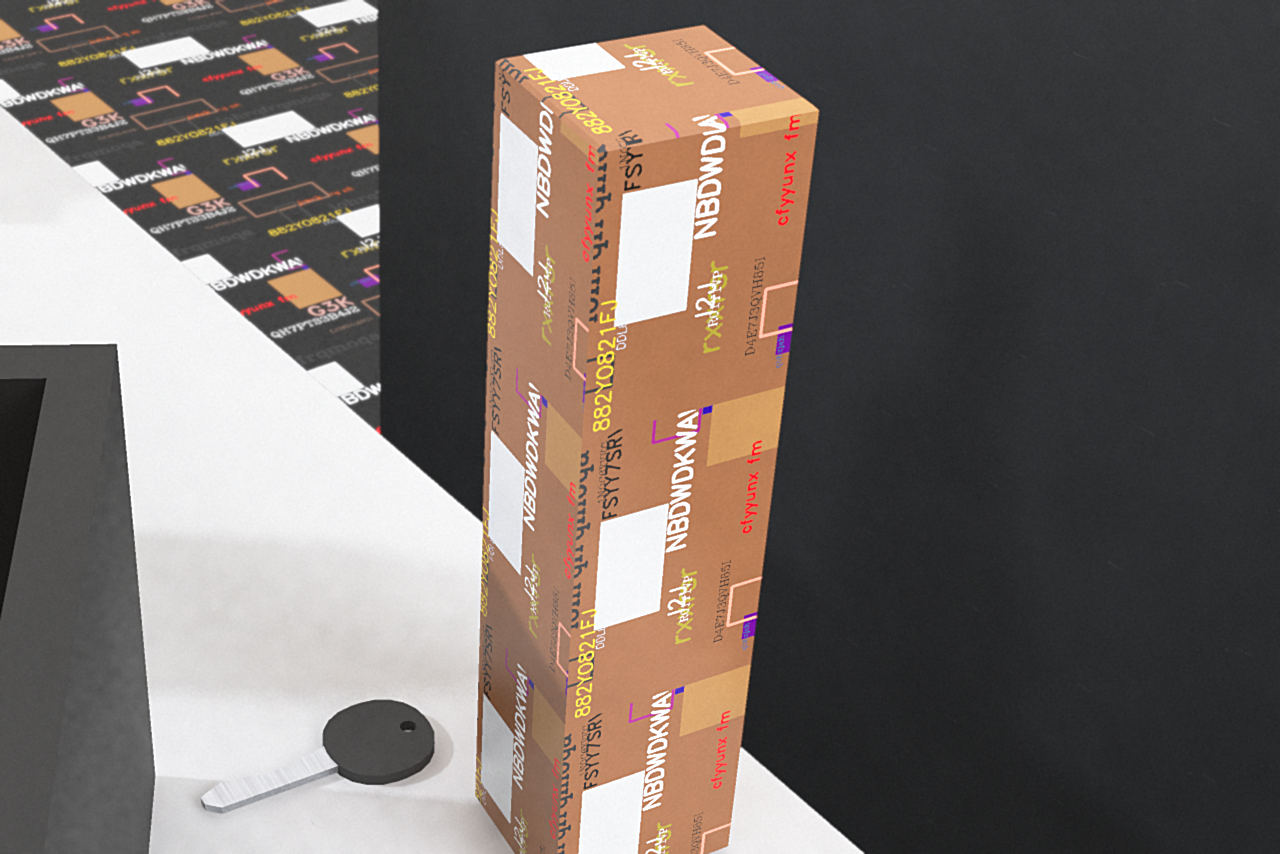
Prompt: Relative to the camera, is the box at [631, 433] farther off than the key at [345, 751]?
Response: no

Prompt: Distance of the box at [631, 433] relative to the key at [345, 751]? Roughly is fine.
Response: My estimate is 144 mm.

Prompt: How far is point [477, 390] from me, looking through this camera? Roughly is fine.
Response: Point [477, 390] sits about 1192 mm away.

Prompt: Depth to point [746, 730], please. Roughly is fine.
Response: It's about 1080 mm away.

Prompt: Tell me the distance from the viewpoint to point [1007, 253]. Roughly is fine.
Response: It's roughly 824 mm from the lens.

